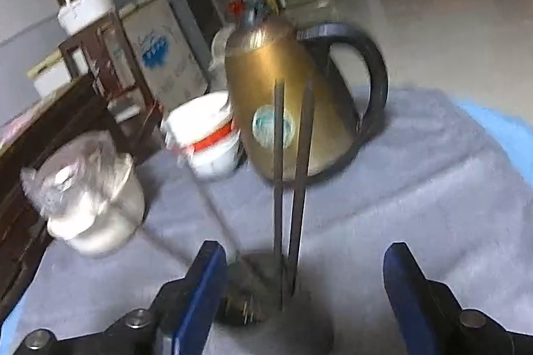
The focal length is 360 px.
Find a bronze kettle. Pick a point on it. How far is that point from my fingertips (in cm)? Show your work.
Where the fingertips would meet: pixel (303, 252), depth: about 12.9 cm
Bronze kettle: pixel (267, 50), depth: about 40.0 cm
Forward = object depth - fingertip depth = 40.0 - 12.9 = 27.1 cm
Right of the fingertips: about -4.0 cm
Down from the fingertips: about -15.3 cm
Total distance = sqrt(forward^2 + right^2 + down^2) = sqrt(27.1^2 + (-4.0)^2 + (-15.3)^2) = 31.4 cm
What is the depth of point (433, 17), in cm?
258.2
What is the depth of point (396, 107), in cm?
55.9
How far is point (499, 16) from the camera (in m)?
2.240
